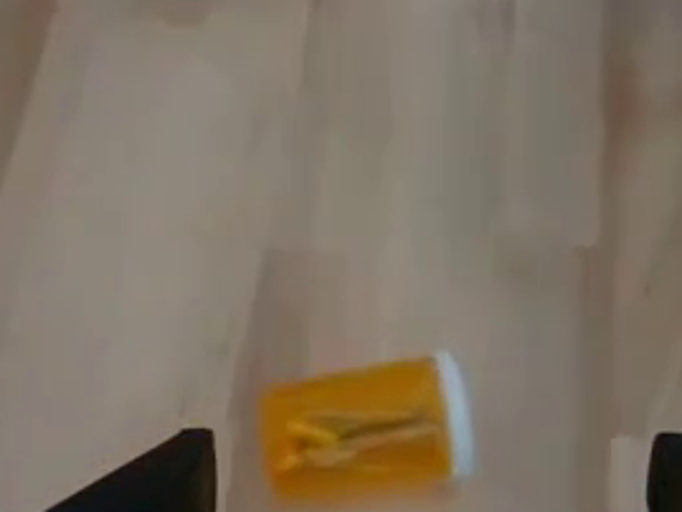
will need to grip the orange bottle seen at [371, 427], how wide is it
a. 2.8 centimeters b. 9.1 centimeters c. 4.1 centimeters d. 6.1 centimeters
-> c
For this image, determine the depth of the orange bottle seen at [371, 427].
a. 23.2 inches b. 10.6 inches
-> b
